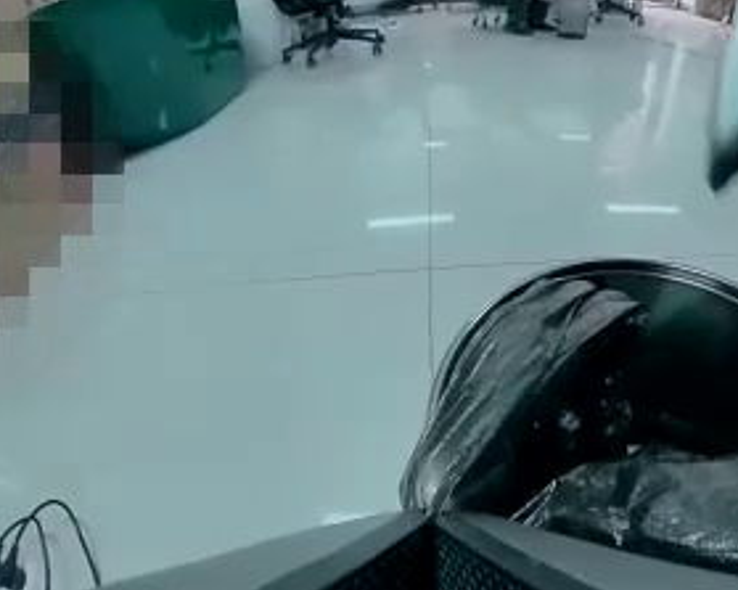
> Which is further off, the spot at pixel 503,183 or the spot at pixel 70,228?
The spot at pixel 70,228
> Which is further off, the spot at pixel 562,207 or the spot at pixel 559,27?
The spot at pixel 559,27
> Which is further off, the spot at pixel 72,297 or the spot at pixel 445,11?
The spot at pixel 445,11
> Work out how far the spot at pixel 305,51 is from the camera's viewpoint. No need to be exact.
8ft
> In the actual world, the spot at pixel 70,228 is how far from the spot at pixel 503,183? No need to be exact.
5ft
> How far do you reckon the spot at pixel 559,27 is from the spot at pixel 72,297? No need to be exact.
10ft
